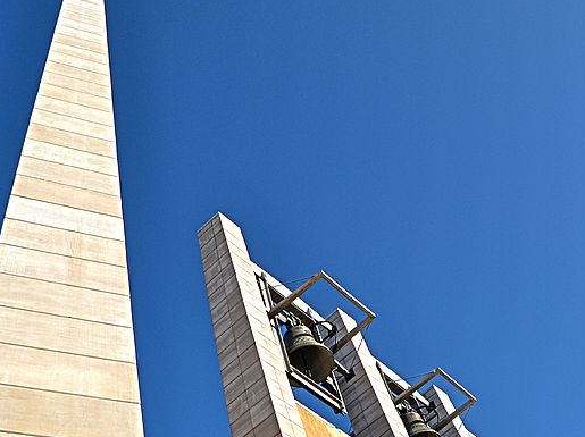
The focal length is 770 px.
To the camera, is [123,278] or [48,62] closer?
[123,278]

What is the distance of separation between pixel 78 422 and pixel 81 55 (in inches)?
298

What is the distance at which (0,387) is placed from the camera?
22.3 feet

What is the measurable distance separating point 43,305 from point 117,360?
0.98m

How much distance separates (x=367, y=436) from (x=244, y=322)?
673cm

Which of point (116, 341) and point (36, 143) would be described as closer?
point (116, 341)

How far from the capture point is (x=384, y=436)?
23.8 metres

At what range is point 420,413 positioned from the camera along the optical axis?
106 feet

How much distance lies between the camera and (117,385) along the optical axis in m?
7.36

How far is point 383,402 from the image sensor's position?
24936 mm

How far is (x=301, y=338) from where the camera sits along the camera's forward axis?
24.2 meters

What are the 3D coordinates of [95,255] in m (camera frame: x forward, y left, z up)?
(8.81, 2.26, -0.43)

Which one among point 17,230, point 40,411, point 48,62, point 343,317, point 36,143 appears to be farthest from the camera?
point 343,317

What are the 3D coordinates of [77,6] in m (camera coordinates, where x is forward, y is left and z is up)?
(14.22, 3.96, 3.91)

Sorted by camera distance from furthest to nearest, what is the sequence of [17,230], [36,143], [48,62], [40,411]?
1. [48,62]
2. [36,143]
3. [17,230]
4. [40,411]

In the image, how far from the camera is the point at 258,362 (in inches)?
742

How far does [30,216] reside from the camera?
8.91 meters

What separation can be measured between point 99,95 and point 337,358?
17524 millimetres

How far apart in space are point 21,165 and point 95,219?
126cm

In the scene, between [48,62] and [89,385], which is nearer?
[89,385]

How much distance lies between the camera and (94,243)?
8.96 metres

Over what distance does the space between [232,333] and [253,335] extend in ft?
2.98

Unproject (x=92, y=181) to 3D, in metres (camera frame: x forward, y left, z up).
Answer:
(9.94, 2.58, 0.48)
